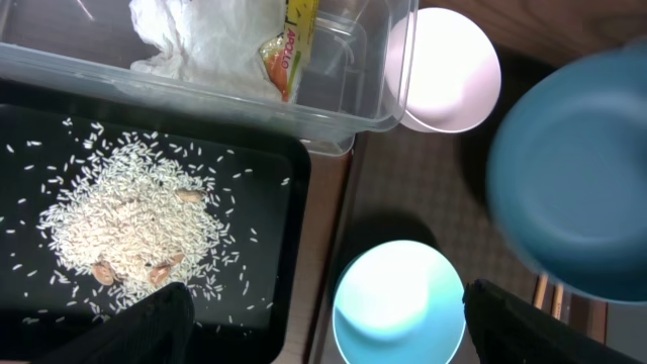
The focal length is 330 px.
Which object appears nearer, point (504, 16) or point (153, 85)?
point (153, 85)

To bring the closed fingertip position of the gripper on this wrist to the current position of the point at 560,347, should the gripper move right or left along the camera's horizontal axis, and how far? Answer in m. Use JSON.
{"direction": "right", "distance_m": 0.043}

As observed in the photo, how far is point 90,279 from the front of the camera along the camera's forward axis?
264 millimetres

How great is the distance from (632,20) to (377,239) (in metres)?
0.458

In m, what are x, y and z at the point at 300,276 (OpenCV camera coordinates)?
(-0.024, 0.087, 0.304)

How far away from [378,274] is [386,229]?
4.5cm

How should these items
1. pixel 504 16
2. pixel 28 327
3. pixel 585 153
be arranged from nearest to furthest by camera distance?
pixel 28 327 < pixel 585 153 < pixel 504 16

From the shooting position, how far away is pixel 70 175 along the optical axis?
0.267 metres

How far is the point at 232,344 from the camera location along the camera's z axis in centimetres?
28.1

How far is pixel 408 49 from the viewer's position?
0.228m

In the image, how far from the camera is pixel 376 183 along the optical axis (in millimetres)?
328

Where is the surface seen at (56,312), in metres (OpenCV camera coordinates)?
(-0.213, 0.103, 0.256)

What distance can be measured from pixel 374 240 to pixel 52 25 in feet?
1.117

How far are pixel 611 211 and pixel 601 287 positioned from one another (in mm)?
83

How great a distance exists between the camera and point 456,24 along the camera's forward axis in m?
0.317

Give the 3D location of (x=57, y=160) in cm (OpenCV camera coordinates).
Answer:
(-22.1, -1.8, 26.6)

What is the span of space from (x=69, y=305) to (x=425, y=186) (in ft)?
1.087

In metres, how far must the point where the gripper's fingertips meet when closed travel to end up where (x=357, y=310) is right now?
0.235

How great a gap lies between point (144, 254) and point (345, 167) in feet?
0.635

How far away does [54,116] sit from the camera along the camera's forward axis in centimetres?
26.8

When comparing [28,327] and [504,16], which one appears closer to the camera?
[28,327]

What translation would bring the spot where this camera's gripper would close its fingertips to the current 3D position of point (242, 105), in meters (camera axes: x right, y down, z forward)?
(-0.055, -0.084, 0.122)

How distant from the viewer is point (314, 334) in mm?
300

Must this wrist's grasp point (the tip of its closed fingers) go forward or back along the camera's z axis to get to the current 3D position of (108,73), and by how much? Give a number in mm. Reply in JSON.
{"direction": "forward", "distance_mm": 93}

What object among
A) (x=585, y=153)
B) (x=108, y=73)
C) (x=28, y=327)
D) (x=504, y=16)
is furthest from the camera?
(x=504, y=16)

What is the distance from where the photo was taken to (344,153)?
1.044ft
